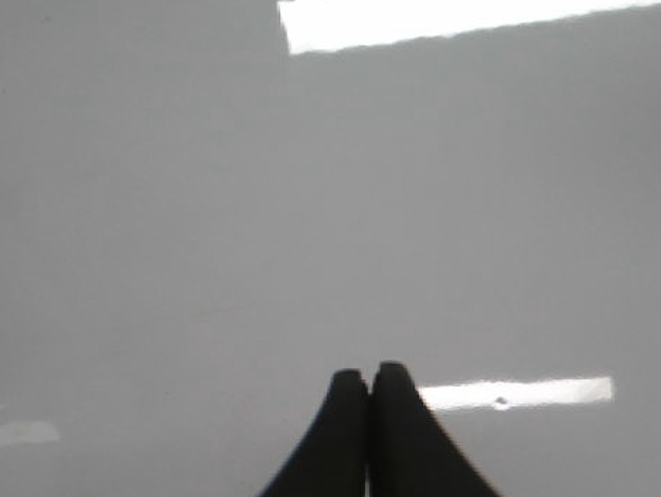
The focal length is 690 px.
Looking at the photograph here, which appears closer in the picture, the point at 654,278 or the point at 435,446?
the point at 435,446

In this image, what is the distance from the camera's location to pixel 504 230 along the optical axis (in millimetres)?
266

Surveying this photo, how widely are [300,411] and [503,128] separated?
0.447 feet

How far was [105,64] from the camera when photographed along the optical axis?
307mm

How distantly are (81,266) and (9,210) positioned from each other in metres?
0.043

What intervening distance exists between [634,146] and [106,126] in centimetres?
21.8

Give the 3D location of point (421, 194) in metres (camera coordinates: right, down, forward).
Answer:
(0.036, -0.021, 0.274)

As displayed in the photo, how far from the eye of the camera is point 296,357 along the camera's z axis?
273mm

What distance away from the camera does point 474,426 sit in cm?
25.7

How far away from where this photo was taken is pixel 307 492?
0.258 feet

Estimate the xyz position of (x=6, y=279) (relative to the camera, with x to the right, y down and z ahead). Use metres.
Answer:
(-0.135, 0.013, 0.302)

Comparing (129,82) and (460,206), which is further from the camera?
(129,82)

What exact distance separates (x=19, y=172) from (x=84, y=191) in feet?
0.105

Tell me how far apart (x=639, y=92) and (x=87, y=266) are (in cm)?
23.3

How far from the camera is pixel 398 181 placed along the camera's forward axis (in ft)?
0.906

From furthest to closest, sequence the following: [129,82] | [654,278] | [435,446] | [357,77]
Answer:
[129,82], [357,77], [654,278], [435,446]

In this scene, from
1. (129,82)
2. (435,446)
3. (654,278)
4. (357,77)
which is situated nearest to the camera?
(435,446)

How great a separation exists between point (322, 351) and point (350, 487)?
0.633 ft

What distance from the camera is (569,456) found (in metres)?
0.249

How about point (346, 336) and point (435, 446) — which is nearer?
point (435, 446)

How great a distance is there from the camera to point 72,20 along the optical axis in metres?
0.310

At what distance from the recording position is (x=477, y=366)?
0.854ft

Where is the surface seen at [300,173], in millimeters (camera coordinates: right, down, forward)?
(-12, -31, 285)
